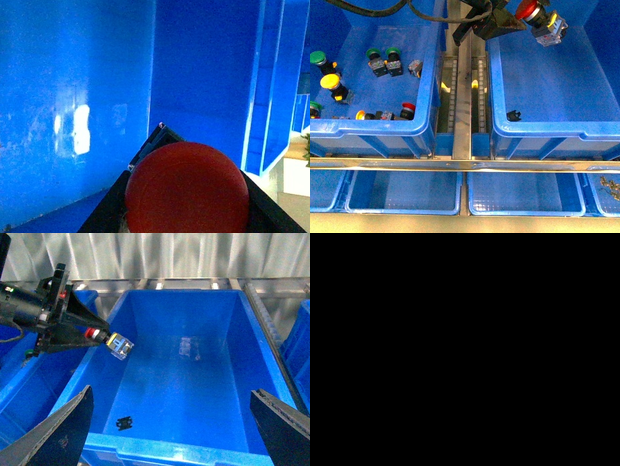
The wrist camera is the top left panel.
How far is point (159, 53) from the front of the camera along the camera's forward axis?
40.5 centimetres

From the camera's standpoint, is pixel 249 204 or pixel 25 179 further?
pixel 25 179

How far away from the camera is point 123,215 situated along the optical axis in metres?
0.072

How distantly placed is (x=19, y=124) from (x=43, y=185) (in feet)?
0.244

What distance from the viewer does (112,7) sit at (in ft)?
1.125

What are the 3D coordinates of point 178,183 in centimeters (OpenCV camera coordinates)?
(0.7, 1.9, 7.7)

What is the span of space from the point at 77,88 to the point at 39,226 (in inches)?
6.23

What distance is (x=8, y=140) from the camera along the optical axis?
10.23 inches

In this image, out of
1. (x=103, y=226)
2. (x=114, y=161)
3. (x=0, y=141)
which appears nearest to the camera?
(x=103, y=226)

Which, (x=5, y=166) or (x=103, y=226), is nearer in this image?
(x=103, y=226)

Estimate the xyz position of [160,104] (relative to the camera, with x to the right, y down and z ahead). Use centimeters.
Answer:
(0.8, -1.8, 41.1)

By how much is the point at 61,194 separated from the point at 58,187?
10 mm

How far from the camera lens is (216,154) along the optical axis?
0.080 m

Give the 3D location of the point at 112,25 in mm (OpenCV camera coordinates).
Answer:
(-54, -117, 345)

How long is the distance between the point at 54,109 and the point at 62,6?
0.368ft

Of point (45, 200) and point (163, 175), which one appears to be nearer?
point (163, 175)

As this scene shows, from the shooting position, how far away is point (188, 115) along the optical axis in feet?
1.263

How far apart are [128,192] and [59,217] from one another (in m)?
0.265

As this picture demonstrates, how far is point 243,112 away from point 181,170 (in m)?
0.282

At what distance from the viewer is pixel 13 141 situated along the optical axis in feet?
0.863

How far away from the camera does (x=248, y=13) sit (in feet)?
1.064

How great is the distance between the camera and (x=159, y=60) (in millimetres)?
406

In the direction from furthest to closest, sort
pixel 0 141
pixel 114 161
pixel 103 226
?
pixel 114 161
pixel 0 141
pixel 103 226
